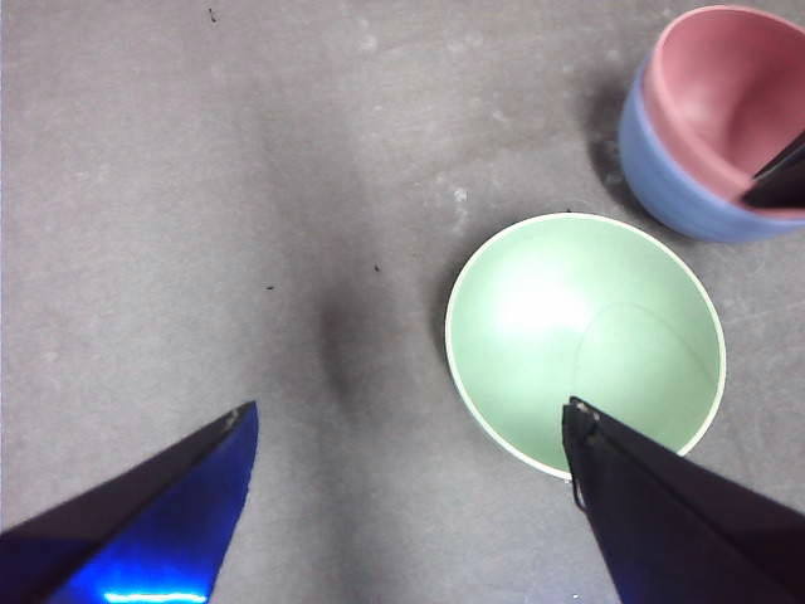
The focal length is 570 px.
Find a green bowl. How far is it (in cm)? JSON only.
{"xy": [585, 341], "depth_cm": 37.0}
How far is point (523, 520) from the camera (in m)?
0.080
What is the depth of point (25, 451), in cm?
35.4
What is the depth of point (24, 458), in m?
0.352
